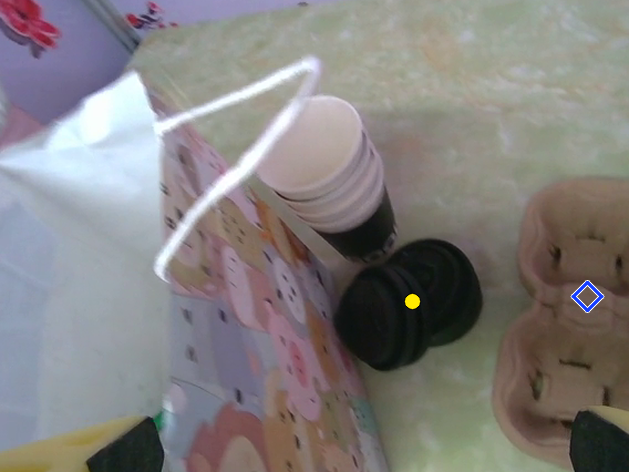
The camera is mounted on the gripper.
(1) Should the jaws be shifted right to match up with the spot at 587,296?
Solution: yes
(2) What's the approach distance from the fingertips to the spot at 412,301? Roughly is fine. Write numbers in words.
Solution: two hundred twenty-eight millimetres
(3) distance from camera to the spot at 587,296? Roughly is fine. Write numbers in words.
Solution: three hundred three millimetres
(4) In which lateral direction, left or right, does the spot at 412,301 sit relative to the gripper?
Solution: right
